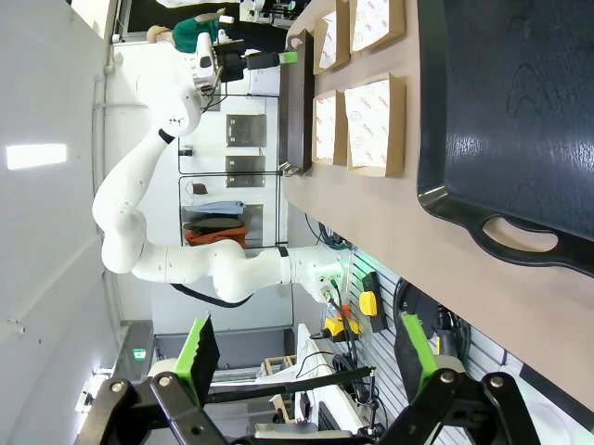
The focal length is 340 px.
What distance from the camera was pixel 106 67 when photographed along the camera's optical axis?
352.3 cm

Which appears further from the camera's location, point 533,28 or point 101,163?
point 101,163

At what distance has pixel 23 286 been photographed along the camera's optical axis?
73.10 inches

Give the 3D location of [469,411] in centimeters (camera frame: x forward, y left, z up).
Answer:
(8.3, -5.1, -5.5)

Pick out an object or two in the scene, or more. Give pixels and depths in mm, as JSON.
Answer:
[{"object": "black tray", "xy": [510, 111], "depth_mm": 248}]

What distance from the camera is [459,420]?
8.5cm

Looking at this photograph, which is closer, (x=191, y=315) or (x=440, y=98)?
(x=440, y=98)

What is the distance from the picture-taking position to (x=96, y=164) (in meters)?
3.564

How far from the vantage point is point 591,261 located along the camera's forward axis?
167 mm

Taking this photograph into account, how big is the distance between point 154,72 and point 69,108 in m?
3.012

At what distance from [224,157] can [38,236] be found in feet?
8.296

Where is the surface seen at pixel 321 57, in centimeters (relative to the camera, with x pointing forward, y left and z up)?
(68.6, -4.5, 38.6)

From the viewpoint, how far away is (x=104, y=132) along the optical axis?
12.168 feet

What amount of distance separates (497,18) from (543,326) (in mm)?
286

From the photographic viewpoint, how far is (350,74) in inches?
22.63

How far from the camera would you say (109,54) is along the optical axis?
352.3cm

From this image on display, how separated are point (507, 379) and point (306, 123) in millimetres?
788

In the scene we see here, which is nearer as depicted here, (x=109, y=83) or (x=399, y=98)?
(x=399, y=98)
